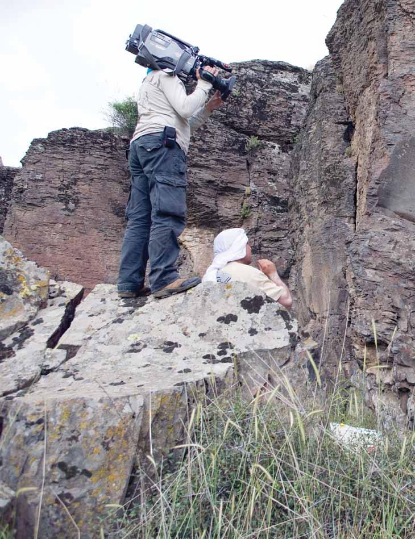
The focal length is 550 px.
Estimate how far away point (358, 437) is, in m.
2.326
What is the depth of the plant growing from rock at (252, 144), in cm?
727.3
